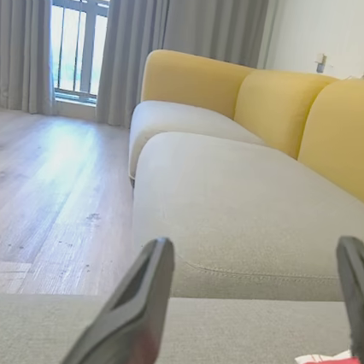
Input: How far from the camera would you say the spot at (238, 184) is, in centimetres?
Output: The camera is 91.3 cm from the spot at (238, 184).
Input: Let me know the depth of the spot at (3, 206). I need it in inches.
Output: It's roughly 62.3 in from the lens.
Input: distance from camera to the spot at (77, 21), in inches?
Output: Looks like 144.0 in.
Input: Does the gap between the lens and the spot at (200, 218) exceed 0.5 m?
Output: Yes
